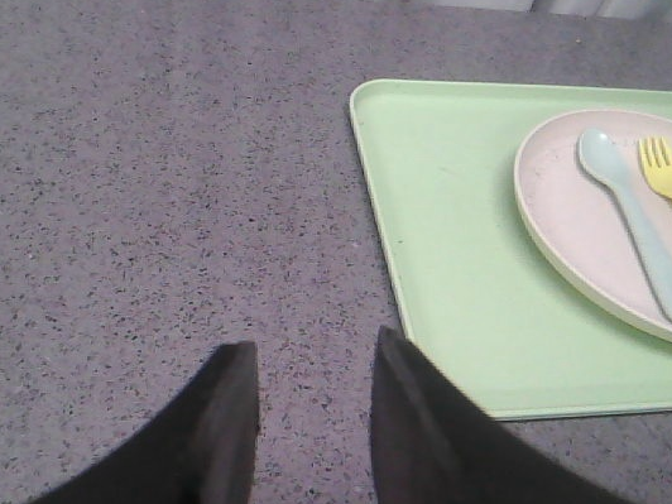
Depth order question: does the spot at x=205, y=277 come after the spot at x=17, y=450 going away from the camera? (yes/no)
Yes.
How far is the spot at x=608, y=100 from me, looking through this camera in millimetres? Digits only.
504
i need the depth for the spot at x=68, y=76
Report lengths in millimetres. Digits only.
424
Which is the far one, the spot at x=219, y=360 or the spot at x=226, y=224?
spot at x=226, y=224
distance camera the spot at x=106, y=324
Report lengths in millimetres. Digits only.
306
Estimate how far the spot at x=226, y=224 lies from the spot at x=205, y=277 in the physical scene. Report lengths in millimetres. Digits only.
41
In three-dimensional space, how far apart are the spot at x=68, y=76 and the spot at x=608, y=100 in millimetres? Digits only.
410
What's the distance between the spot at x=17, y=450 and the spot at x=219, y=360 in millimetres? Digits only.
203
